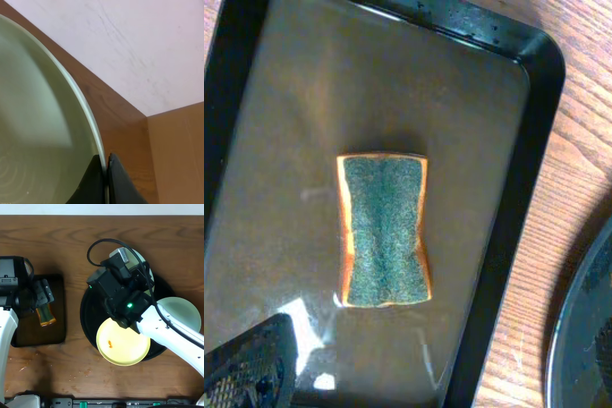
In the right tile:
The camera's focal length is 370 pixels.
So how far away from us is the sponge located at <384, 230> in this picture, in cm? It's roughly 22.6 centimetres from the lens.
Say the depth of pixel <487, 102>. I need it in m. 0.244 metres from the camera.
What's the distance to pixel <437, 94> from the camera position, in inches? That's 9.5 inches.
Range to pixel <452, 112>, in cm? Roughly 24.3 centimetres.
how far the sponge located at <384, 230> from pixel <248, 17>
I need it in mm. approx 143 millimetres
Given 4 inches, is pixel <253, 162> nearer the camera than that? No
